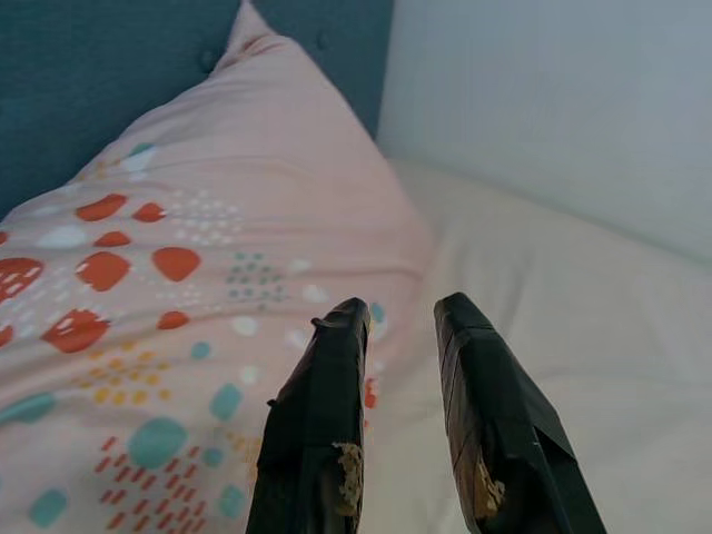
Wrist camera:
Judging by depth only, is the point at column 50, row 373 nearer to the viewer than the point at column 576, row 229?
=> yes
How much distance separates the camera from the point at column 151, row 157?
=> Approximately 15.3 in.
how far is the point at column 151, row 157 from the point at column 21, row 347 in real life
=> Best guess: 7.5 in.
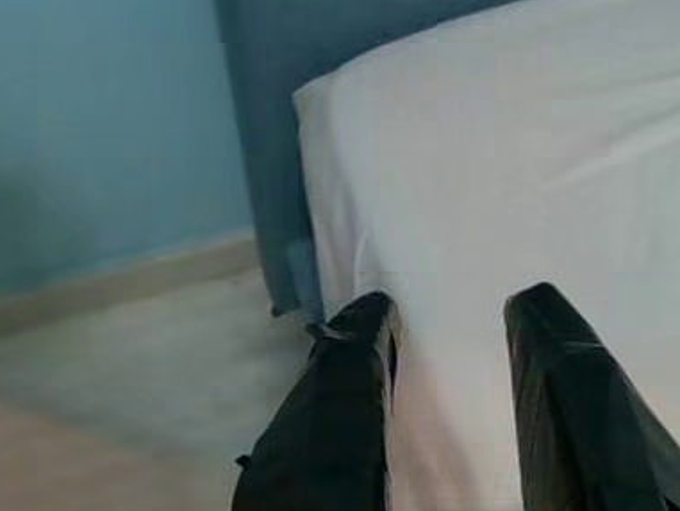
Judging by depth only, is the point at column 61, row 288 nearer to the viewer than the point at column 359, row 188?
=> no
How much distance separates the camera from the point at column 370, row 413?
=> Approximately 2.9 in.
how far is the point at column 359, row 188 from the point at column 679, row 77 in real life
=> Best guess: 9.7 in.
